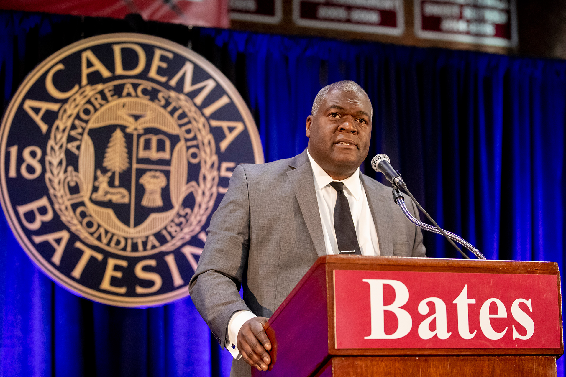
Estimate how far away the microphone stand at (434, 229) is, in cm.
609.7
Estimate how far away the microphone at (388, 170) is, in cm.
620.7
